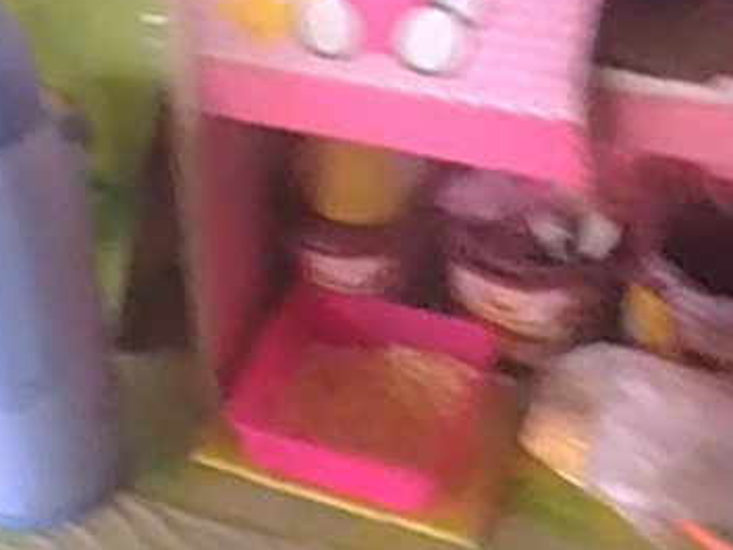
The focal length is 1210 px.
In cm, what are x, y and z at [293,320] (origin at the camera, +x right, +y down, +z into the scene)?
(-6.0, 3.7, 98.3)

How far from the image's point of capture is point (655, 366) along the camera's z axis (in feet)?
2.81

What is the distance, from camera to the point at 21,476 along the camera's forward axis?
83.6 cm

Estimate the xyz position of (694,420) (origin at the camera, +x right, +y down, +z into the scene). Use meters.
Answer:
(0.207, 0.094, 0.833)

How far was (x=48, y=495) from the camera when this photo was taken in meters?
0.85

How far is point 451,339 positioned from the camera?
3.101ft

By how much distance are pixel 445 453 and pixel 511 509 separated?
65 millimetres

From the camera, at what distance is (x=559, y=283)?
3.021 feet

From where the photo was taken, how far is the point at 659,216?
94.6 centimetres

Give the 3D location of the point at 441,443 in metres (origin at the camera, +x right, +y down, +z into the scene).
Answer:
(0.053, 0.126, 0.932)

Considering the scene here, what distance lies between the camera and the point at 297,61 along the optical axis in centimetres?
71.7

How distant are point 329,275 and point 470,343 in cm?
12.4

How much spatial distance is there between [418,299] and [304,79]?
11.19 inches

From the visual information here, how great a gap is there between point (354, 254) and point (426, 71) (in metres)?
0.29

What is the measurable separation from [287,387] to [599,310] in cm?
24.3

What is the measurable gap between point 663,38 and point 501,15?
0.418ft

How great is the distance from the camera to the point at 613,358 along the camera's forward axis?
0.87 metres

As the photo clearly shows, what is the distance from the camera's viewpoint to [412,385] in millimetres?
947
